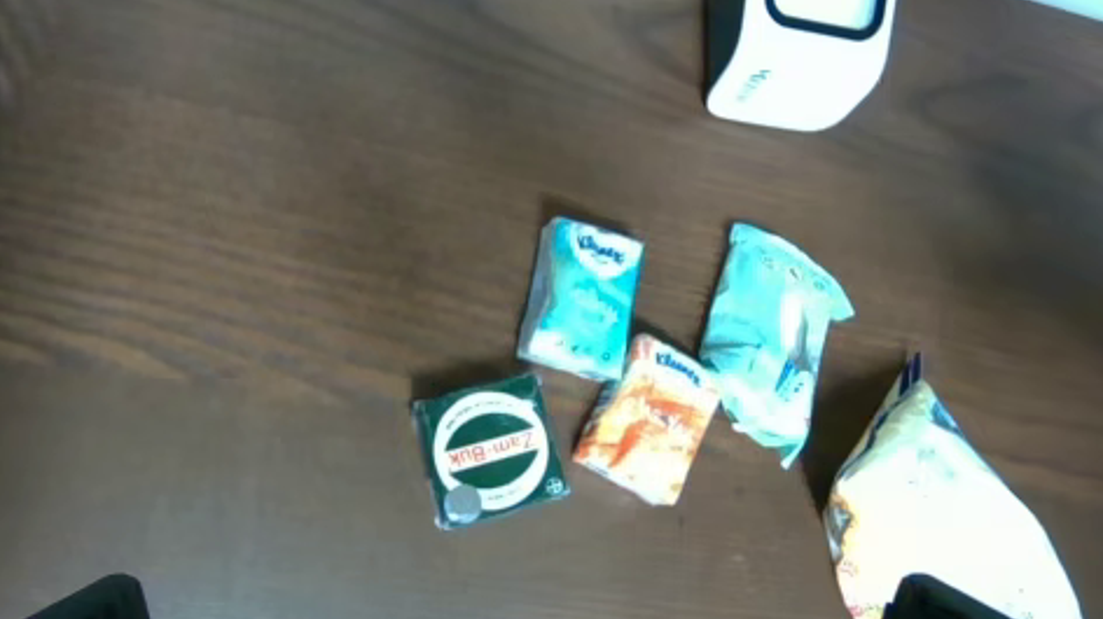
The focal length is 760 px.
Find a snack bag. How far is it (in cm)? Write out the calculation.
Position in the image: (653, 412)
Edges: (620, 485), (685, 356)
Apparent size = √((685 − 620)² + (485 − 356)²) = 144 px
True size ≈ 7.3 cm
Distance from the camera = focal length × true size / apparent size = 760 × 7.3 / 144 = 38.5 cm
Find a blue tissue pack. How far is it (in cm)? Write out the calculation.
Position in the image: (580, 307)
Edges: (568, 369), (598, 227)
Apparent size = √((598 − 568)² + (369 − 227)²) = 145 px
True size ≈ 7.5 cm
Distance from the camera = focal length × true size / apparent size = 760 × 7.5 / 145 = 39.3 cm
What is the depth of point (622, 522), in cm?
39.7
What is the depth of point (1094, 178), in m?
0.52
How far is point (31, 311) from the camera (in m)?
0.35
